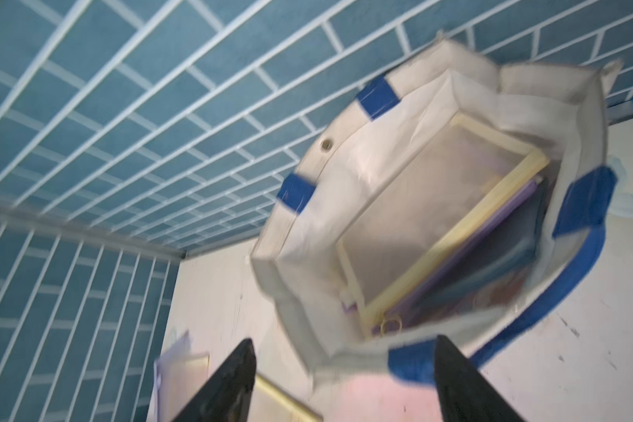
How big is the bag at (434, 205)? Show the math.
True size ≈ 25.5 cm
Edges: (407, 382), (459, 43)
Size in pixels = √((459 - 407)² + (382 - 43)²) = 343 px
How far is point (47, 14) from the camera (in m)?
0.236
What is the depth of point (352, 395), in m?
0.395
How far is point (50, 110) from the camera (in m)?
0.325
